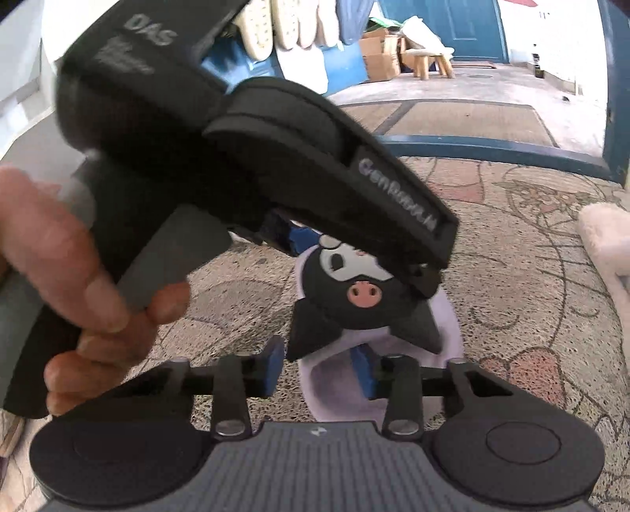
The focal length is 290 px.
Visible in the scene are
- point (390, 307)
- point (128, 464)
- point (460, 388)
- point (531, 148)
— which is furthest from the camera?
point (531, 148)

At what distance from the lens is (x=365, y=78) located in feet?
3.770

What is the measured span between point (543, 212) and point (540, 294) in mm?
119

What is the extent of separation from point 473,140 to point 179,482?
491 mm

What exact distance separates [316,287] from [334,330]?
22 mm

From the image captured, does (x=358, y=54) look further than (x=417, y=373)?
Yes

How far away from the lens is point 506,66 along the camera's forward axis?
4.819 feet

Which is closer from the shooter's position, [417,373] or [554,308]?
[417,373]

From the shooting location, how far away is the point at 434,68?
1.305 m

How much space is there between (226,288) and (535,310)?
279 millimetres

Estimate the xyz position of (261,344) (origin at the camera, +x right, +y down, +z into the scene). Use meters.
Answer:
(-0.045, 0.056, 0.226)

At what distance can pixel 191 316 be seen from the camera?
0.275 meters

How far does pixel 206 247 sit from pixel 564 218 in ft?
1.070

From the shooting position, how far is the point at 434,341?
0.123 m

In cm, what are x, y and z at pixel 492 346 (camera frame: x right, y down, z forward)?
(11.6, 4.8, 16.7)

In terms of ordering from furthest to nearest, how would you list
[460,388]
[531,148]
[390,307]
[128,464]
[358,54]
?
[358,54] > [531,148] > [390,307] > [460,388] > [128,464]

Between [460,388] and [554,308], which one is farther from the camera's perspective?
[554,308]

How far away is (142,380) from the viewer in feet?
0.236

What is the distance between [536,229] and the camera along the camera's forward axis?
8.94 inches

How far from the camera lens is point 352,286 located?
5.16 inches

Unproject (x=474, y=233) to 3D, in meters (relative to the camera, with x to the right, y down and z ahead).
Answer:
(0.147, -0.038, 0.248)

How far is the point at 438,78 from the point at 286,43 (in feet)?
3.281

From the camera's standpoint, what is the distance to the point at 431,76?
4.262 feet
